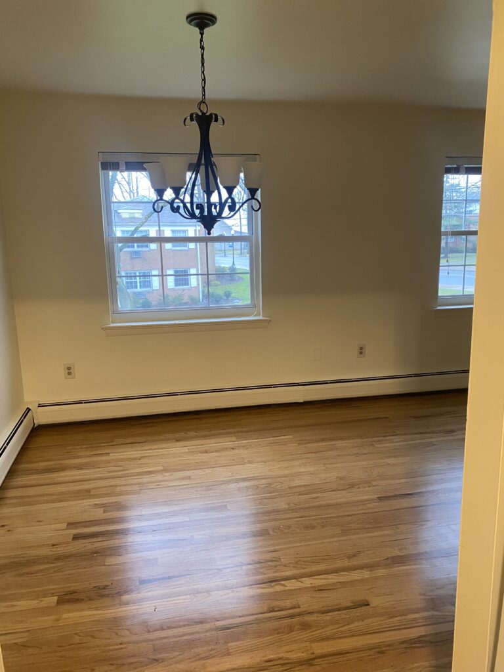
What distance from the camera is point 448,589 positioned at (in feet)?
6.00

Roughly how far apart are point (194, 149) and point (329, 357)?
199 centimetres

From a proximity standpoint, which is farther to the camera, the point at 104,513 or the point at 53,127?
the point at 53,127

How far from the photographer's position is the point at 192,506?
2.42 metres

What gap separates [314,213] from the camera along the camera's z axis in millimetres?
3680

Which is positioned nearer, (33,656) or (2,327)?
(33,656)

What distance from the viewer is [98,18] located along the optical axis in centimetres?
203

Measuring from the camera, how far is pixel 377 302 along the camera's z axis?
12.9 ft

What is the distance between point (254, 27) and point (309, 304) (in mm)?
2091

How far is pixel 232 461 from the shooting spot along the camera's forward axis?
2.91 metres

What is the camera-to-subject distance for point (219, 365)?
3748mm

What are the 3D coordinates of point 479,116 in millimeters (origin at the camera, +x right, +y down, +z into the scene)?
(1891, -1826, 3805)

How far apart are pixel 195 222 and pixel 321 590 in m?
2.70

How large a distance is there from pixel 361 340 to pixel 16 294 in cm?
275

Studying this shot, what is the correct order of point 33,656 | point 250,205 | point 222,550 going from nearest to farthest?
1. point 33,656
2. point 222,550
3. point 250,205

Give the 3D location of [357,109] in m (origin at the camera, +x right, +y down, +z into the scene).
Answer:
(0.83, -1.79, 3.60)

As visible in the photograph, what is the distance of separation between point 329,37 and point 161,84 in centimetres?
119

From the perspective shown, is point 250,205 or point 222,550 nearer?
point 222,550

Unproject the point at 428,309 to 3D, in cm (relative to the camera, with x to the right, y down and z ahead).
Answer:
(155, -23, 403)

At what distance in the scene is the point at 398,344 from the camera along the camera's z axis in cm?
403

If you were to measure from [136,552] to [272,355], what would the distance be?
2.06 meters

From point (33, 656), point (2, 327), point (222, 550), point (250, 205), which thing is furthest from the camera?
point (250, 205)

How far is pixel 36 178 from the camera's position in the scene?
10.6ft
